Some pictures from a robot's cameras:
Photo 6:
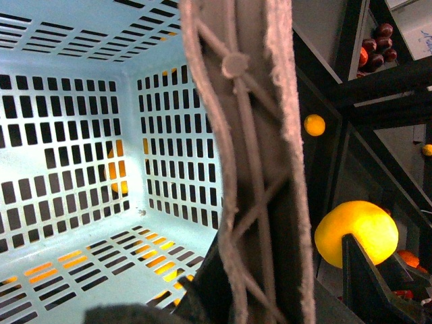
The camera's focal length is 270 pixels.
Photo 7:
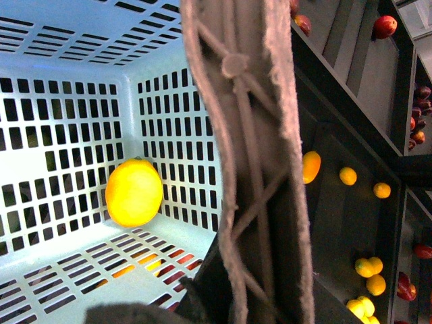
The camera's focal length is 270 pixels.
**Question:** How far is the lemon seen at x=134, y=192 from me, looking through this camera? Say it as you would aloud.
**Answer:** thirty centimetres

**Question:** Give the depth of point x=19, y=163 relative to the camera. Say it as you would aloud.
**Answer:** twenty-five centimetres

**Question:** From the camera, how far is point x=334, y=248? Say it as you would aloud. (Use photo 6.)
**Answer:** twenty-six centimetres

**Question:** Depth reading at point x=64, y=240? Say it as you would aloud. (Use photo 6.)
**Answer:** twenty-nine centimetres

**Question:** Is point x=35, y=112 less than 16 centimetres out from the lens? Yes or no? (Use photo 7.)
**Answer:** no

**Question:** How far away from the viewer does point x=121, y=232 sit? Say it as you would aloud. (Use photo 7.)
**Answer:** thirty-two centimetres

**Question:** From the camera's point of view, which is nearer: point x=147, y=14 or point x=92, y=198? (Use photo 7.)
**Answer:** point x=147, y=14

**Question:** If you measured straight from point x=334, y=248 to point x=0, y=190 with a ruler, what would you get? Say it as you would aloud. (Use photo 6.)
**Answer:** thirty-two centimetres

